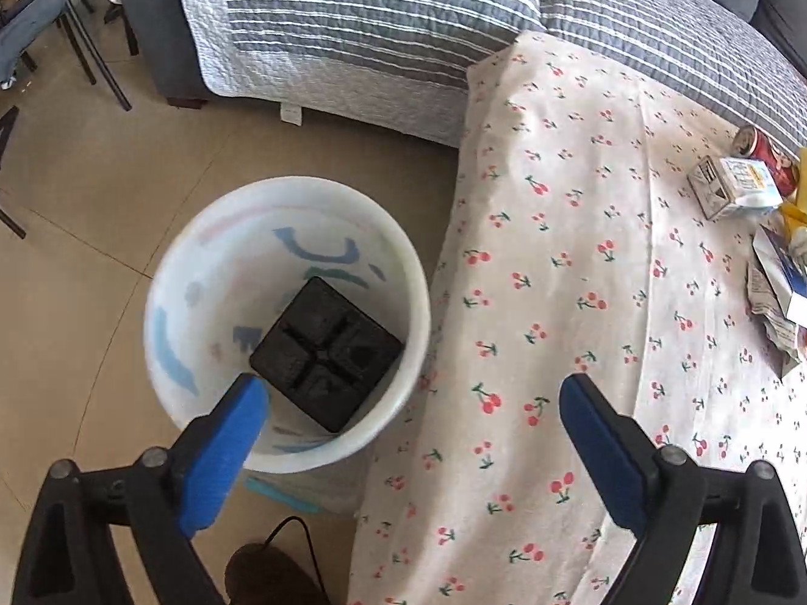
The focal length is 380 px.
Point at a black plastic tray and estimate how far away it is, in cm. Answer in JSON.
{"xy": [325, 355], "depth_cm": 30.6}
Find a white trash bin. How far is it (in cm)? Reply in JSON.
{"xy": [185, 294], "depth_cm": 22.0}
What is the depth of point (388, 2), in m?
0.345
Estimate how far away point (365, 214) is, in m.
0.219
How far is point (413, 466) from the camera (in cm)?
17.2
